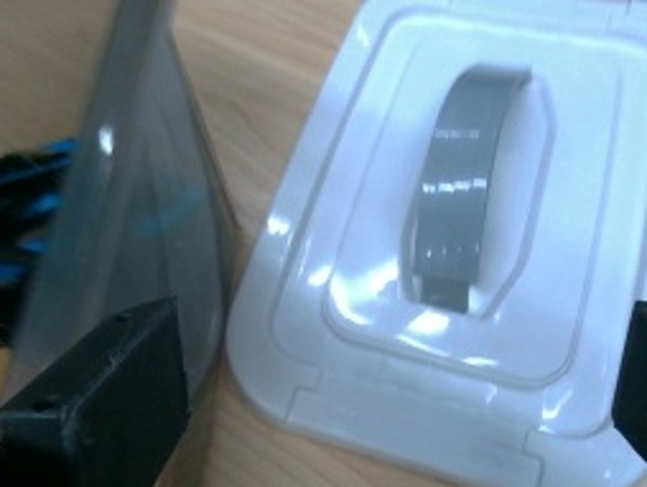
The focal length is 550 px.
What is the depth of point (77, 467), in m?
0.065
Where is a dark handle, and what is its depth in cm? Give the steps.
Pixel: (462, 192)
Edges: (429, 304), (484, 78)
Span in the image = sqrt((484 - 429)^2 + (304 - 78)^2) = 233 px
Real span: about 9.1 cm
Distance from the camera = focal length * real span / span in the image = 550 * 9.1 / 233 = 21.5 cm
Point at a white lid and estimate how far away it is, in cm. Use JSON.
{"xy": [469, 240], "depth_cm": 20.1}
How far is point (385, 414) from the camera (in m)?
0.210
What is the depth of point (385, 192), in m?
0.251
